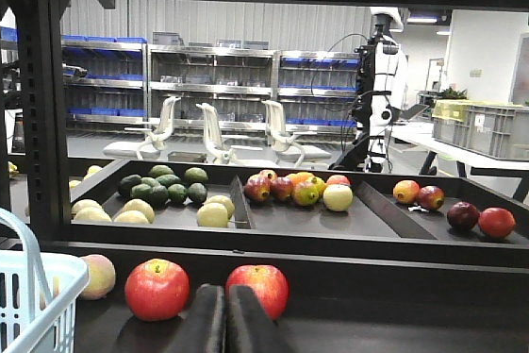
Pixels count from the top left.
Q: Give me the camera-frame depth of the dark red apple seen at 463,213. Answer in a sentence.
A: The z-distance from the camera to the dark red apple seen at 463,213 is 119.2 centimetres.
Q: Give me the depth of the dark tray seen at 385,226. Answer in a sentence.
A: The z-distance from the camera to the dark tray seen at 385,226 is 124.1 centimetres.
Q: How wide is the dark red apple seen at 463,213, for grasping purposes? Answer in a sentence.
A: A gripper closing on the dark red apple seen at 463,213 needs an opening of about 7.6 centimetres.
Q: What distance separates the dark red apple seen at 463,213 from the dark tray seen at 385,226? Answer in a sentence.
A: Between the dark red apple seen at 463,213 and the dark tray seen at 385,226, the distance is 19.0 centimetres.
